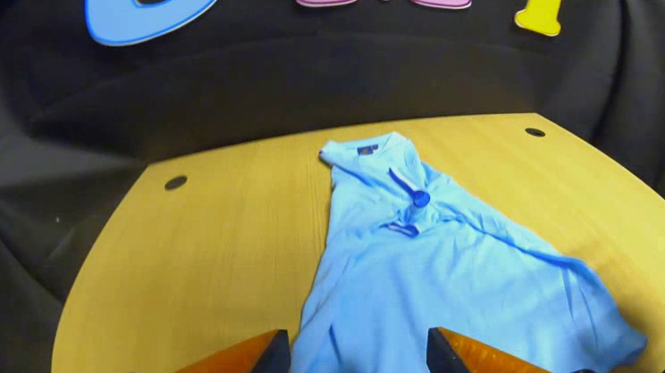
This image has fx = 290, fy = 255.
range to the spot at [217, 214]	43 centimeters
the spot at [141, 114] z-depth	52 centimeters
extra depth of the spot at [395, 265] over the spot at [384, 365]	9 centimeters
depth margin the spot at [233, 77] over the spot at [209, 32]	9 centimeters
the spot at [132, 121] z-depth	52 centimeters
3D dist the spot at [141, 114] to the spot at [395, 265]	61 centimeters
